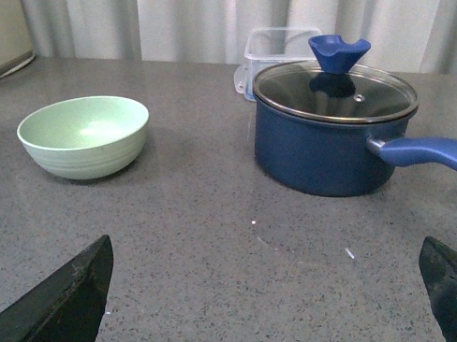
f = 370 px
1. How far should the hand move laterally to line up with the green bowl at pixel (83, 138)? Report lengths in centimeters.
Left: 18.9 cm
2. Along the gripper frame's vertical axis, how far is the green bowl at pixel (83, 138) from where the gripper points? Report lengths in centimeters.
Down: 13.6 cm
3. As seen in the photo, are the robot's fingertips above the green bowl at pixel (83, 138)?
No
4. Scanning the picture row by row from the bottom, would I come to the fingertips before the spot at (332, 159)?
Yes
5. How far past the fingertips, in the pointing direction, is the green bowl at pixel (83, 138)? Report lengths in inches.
13.3 in
